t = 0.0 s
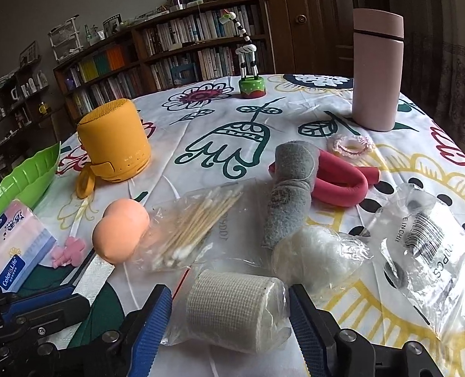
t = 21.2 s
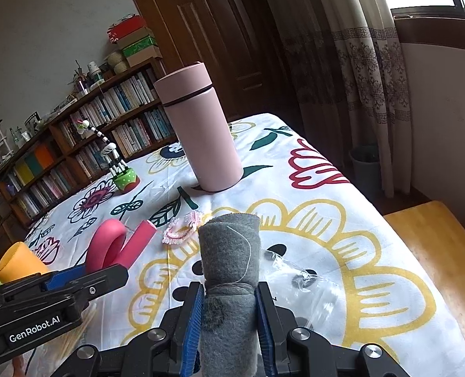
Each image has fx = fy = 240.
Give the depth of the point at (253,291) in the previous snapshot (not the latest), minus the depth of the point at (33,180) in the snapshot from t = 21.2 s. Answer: -130.5 centimeters
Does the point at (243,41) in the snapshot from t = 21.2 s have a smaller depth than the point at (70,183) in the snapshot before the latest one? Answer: No
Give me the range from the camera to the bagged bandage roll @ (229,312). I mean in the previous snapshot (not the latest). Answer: ~8.9 centimeters
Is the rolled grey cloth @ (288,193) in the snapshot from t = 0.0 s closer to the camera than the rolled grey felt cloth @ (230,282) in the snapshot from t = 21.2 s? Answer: No
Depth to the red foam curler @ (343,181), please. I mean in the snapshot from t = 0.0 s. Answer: ~17.5 centimeters
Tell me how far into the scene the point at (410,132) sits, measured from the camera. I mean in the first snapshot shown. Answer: ~25.8 centimeters
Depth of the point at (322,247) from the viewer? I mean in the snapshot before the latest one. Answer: ~11.5 centimeters
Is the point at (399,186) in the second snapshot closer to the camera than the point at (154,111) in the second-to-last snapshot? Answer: No
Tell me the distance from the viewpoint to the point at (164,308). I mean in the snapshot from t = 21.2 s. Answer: ~18.1 centimeters
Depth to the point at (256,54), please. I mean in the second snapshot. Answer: ~150.1 centimeters
